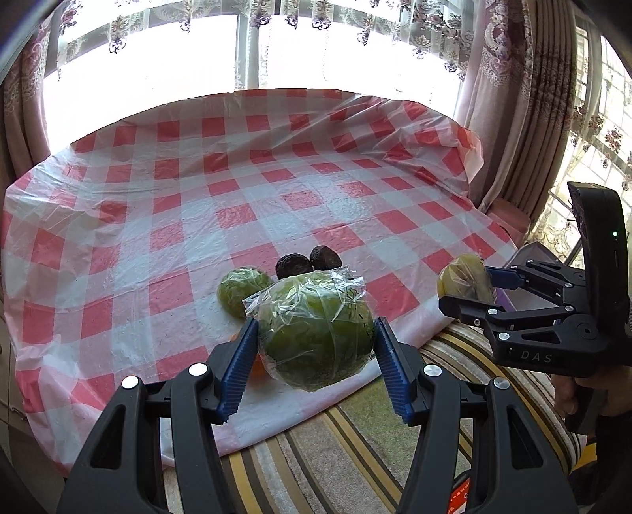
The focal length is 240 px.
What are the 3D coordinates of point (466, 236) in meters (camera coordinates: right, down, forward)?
(0.261, -0.045, 0.369)

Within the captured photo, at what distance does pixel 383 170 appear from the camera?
53.5 centimetres

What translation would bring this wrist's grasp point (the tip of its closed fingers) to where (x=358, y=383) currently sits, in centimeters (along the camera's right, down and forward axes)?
(3.6, 7.1, 6.1)

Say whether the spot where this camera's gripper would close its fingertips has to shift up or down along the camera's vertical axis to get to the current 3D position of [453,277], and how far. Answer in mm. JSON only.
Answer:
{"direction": "up", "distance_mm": 22}

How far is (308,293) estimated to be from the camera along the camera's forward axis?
4.08 inches

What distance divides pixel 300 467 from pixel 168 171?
1.792ft

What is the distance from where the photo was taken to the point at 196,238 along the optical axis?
31.2cm

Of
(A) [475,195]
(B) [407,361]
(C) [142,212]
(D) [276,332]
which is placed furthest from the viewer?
(A) [475,195]

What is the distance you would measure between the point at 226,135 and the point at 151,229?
0.310 m

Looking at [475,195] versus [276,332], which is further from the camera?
[475,195]

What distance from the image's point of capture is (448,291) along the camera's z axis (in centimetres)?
17.1

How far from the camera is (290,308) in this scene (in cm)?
10.0

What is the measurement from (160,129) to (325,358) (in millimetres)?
605

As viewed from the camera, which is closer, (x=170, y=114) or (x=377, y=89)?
(x=170, y=114)

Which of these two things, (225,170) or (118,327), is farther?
(225,170)

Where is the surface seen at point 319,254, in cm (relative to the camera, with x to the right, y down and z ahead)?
(0.2, -0.8, 25.9)

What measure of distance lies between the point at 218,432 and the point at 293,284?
0.487ft

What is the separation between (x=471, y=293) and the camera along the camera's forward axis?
0.175 m

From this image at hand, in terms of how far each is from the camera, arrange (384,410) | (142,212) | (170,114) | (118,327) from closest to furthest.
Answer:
(384,410) < (118,327) < (142,212) < (170,114)

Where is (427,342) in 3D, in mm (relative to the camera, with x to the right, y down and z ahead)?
(120, 87, 234)

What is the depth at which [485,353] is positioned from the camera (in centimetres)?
19.8

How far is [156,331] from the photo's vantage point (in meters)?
0.207

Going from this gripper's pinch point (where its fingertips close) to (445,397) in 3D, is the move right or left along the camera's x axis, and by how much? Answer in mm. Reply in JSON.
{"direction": "right", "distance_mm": 38}

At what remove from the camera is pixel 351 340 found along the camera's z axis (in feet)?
0.313

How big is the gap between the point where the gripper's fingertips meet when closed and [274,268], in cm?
16.5

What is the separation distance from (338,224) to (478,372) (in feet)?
0.882

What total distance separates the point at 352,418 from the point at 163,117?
65.5cm
